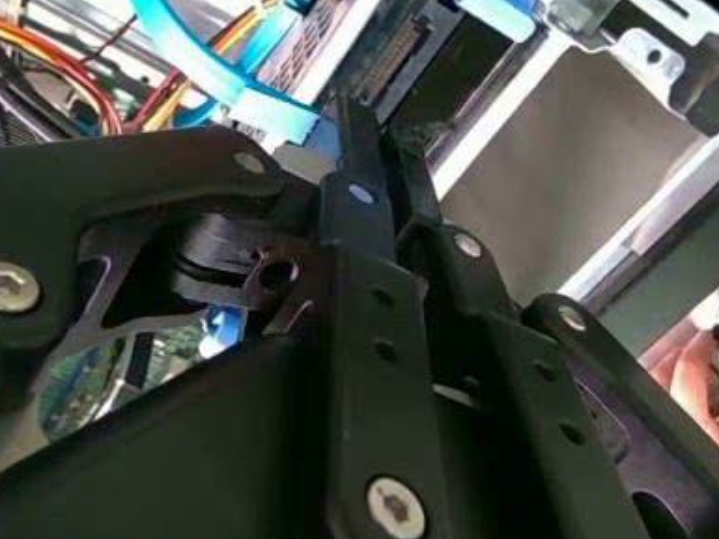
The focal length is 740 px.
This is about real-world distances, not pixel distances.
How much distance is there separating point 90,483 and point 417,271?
2.74 inches

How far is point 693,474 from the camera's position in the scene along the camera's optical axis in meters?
0.097

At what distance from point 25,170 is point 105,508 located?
0.043 m

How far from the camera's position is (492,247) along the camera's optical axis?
26.1 cm

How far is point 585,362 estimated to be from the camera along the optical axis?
11.1cm

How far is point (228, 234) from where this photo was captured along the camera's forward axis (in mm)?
109

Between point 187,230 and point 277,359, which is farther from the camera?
point 187,230

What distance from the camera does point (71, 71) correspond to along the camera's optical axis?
22.3 centimetres

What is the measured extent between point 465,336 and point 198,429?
0.143ft

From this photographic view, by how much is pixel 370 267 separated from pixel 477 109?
8.7 centimetres

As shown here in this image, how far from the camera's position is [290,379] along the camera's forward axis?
0.084 meters

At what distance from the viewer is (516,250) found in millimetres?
242

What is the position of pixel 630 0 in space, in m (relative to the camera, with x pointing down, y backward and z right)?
(-0.052, -0.142, 0.052)

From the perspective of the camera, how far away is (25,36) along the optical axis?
0.206 meters

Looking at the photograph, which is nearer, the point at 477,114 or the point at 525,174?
the point at 477,114

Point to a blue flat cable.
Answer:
(163, 27)

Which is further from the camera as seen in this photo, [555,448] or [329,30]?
[329,30]

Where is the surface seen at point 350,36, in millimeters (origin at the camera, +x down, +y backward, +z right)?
(-53, -164, -2)
